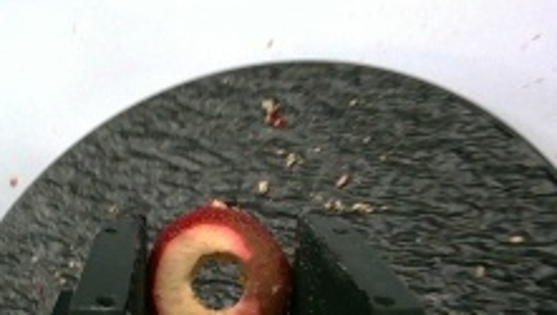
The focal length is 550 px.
What distance is there between the spot at (228, 18) and the plate @ (459, 197)?
A: 16.8 centimeters B: 25.7 centimeters
Answer: A
Who's farther from the camera here, the spot at (235, 117) or the plate @ (459, 197)?
A: the plate @ (459, 197) B: the spot at (235, 117)
Answer: B
what depth is the spot at (522, 66) at
A: 22.5 centimeters B: 6.0 centimeters C: 11.6 centimeters D: 43.8 centimeters
Answer: A
What depth would a depth sensor at the camera report for the spot at (18, 41)?
A: 314.1 centimeters B: 34.8 centimeters C: 150.8 centimeters D: 72.4 centimeters
Answer: B
Assess if the spot at (512, 200) is at a larger distance from the camera than the spot at (366, 278).
A: Yes B: No
Answer: A
Please determine whether the spot at (228, 18) is closer to the camera than the spot at (137, 152).
A: No B: Yes
Answer: A
How far are the spot at (366, 278) and the spot at (512, 200) from each other?
A: 6.4 centimeters B: 10.5 centimeters
Answer: B
